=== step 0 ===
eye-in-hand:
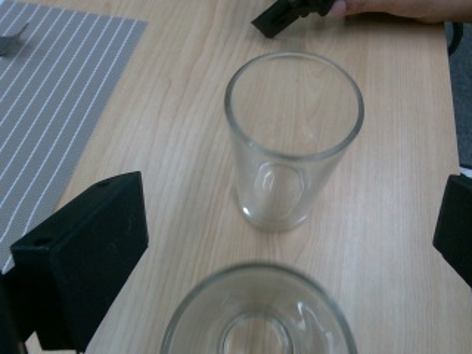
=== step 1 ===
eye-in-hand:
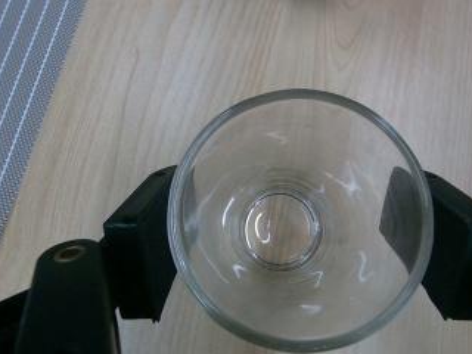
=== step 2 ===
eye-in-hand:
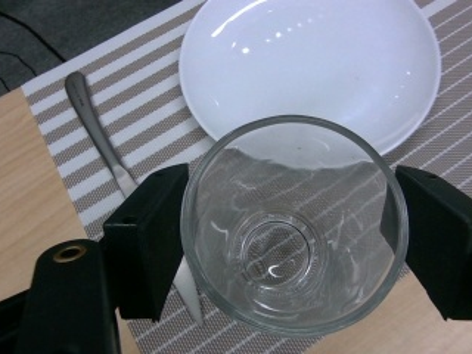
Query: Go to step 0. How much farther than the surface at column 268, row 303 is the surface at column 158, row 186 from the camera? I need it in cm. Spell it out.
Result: Fourteen centimetres.
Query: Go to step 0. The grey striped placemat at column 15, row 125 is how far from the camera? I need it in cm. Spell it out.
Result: Twenty-eight centimetres.
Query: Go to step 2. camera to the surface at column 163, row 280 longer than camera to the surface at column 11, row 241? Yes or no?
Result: No.
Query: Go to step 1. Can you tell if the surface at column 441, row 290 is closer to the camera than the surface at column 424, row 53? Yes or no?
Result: Yes.
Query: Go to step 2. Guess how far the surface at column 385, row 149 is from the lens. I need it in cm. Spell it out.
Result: Twenty-one centimetres.
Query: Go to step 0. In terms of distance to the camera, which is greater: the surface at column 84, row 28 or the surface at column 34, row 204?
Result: The surface at column 84, row 28.
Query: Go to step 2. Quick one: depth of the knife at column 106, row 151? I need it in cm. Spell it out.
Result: Twenty-six centimetres.
